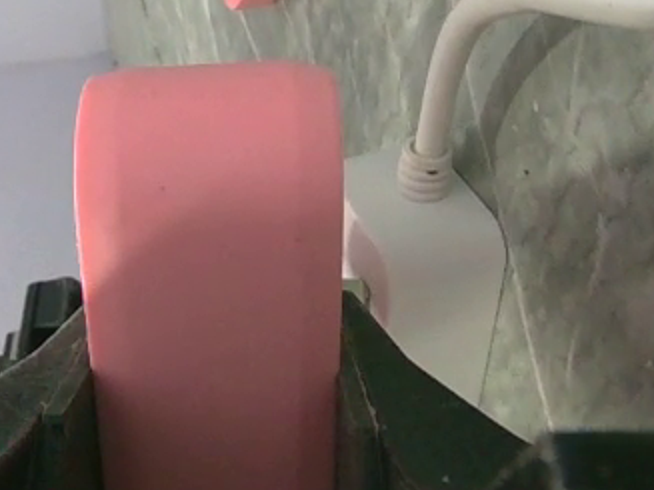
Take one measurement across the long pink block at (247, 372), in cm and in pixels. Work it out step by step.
Actual span ≈ 2.9 cm
Opposite edges: (95, 372), (337, 372)
Span in pixels = 337 - 95 = 242 px
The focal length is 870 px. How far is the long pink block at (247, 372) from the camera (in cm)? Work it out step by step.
Depth = focal length × actual span / span in pixels = 870 × 2.9 / 242 = 10.4 cm
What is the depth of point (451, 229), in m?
0.204
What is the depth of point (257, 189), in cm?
10.0
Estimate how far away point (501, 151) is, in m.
0.199
